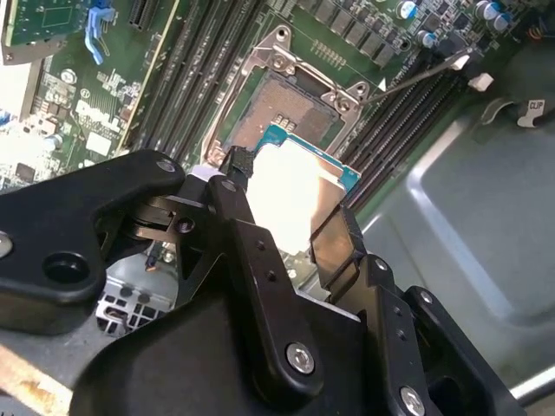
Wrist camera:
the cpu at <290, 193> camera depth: 14 centimeters.
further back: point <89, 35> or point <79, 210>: Point <89, 35>.
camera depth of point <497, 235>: 16 centimeters.
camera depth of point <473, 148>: 20 centimeters.
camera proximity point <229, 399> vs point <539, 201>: Point <229, 399>.
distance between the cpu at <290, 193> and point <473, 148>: 12 centimeters.
